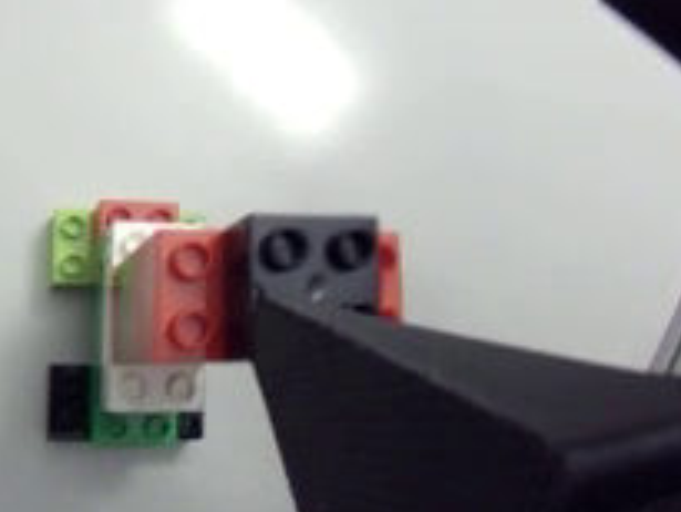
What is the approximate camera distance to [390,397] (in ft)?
0.29

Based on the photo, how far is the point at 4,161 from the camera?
0.30m

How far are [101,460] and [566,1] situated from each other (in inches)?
15.03

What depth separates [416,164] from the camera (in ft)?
1.27

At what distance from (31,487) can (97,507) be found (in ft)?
0.10

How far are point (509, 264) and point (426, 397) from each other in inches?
13.09

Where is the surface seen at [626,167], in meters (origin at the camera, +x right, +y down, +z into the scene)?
(0.185, -0.046, 0.457)

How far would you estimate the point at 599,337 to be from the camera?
42.6 centimetres

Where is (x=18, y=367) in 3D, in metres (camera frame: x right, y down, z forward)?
(-0.129, 0.049, 0.290)

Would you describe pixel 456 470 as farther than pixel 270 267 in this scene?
No

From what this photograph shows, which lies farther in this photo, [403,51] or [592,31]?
[592,31]

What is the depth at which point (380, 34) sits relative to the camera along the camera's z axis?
1.279 feet

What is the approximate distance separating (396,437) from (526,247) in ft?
1.10

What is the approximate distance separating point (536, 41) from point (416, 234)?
15.3 centimetres

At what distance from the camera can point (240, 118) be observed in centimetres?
34.8

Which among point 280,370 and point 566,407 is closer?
point 566,407

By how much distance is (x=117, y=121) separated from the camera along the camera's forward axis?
322mm

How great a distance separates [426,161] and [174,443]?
0.612 ft

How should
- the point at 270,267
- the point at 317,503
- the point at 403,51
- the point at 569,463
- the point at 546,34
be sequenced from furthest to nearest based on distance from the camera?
the point at 546,34 > the point at 403,51 > the point at 270,267 > the point at 317,503 > the point at 569,463

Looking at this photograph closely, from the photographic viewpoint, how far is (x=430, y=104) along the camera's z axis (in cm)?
39.6

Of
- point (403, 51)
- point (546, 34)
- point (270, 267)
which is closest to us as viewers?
point (270, 267)

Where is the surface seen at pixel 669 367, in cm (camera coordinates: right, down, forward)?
(20.3, 7.3, 42.6)

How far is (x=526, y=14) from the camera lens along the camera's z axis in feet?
1.44
